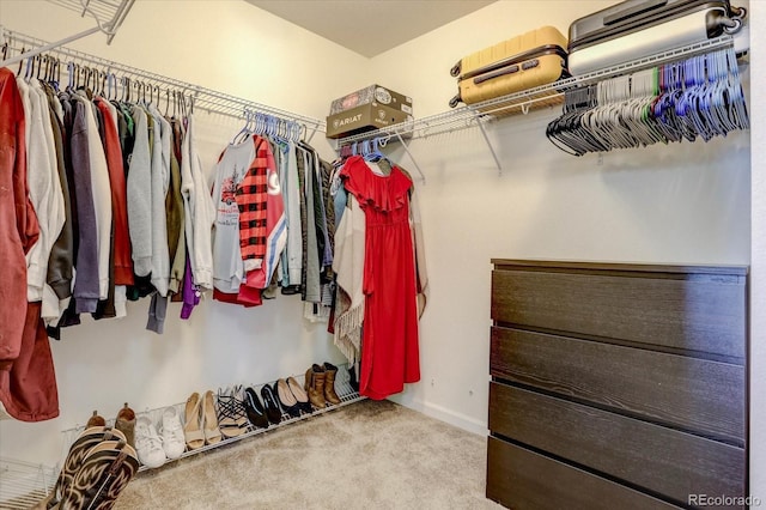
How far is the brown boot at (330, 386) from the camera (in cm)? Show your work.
Edge pixels: (329, 362), (332, 405)
Actual span across the line of sight ~ 26.8 cm
Apparent span = sqrt((332 - 329)**2 + (405 - 362)**2) = 43 px
Focal length ~ 410 px
Distance from the camera = focal length * actual span / apparent span = 410 * 26.8 / 43 = 255.5 cm
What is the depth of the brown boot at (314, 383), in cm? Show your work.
Edge pixels: (315, 363), (317, 409)
Actual span across the line of sight ~ 28.9 cm
Apparent span = sqrt((317 - 315)**2 + (409 - 363)**2) = 46 px
Distance from the camera = focal length * actual span / apparent span = 410 * 28.9 / 46 = 257.6 cm
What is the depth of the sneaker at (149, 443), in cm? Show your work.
Edge pixels: (139, 417), (157, 467)
Actual span across the line of sight ~ 24.0 cm
Apparent span = sqrt((157 - 139)**2 + (467 - 417)**2) = 53 px
Distance from the camera = focal length * actual span / apparent span = 410 * 24.0 / 53 = 185.7 cm
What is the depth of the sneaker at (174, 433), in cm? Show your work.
Edge pixels: (168, 408), (177, 459)
Actual span across the line of sight ~ 24.7 cm
Apparent span = sqrt((177 - 168)**2 + (459 - 408)**2) = 52 px
Distance from the camera = focal length * actual span / apparent span = 410 * 24.7 / 52 = 194.8 cm
